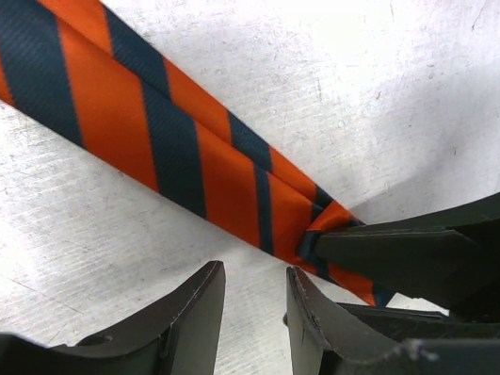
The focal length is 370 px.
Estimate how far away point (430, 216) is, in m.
0.166
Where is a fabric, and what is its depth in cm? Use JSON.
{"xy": [64, 61], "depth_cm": 12.8}
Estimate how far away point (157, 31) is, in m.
0.142
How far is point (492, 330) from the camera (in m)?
0.116
